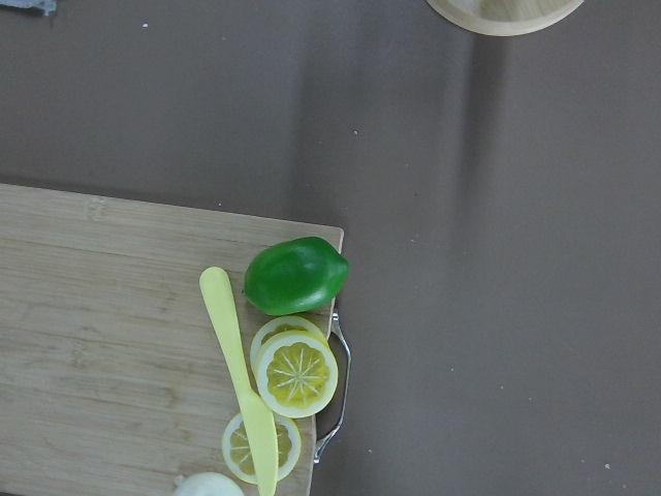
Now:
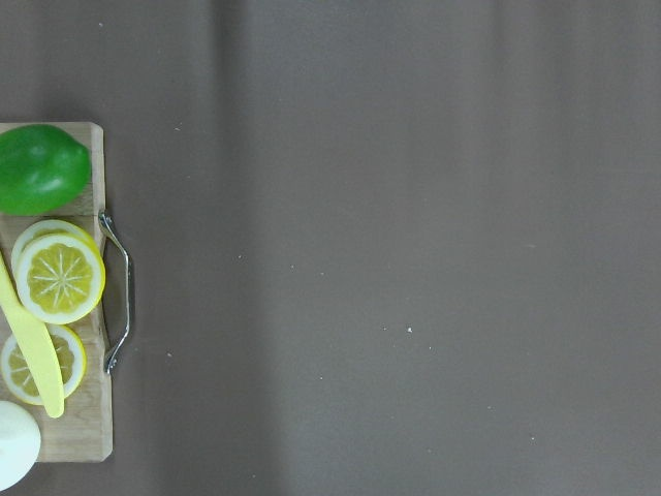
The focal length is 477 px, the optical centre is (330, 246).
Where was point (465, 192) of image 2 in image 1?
out of view
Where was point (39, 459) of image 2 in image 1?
out of view
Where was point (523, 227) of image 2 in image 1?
out of view
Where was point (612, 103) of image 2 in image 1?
out of view
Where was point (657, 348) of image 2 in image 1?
out of view
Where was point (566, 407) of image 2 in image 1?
out of view
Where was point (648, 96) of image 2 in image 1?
out of view
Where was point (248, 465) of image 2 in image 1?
out of view
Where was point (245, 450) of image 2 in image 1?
out of view
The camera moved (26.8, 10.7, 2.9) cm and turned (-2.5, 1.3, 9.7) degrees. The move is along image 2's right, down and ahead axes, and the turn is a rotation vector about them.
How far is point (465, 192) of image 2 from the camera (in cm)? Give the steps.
Same point in image 1: out of view, so can't triangulate
Depth by eye: about 34.8 cm
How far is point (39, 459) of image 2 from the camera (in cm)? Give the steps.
Same point in image 1: out of view, so can't triangulate
Depth by eye: about 33.5 cm
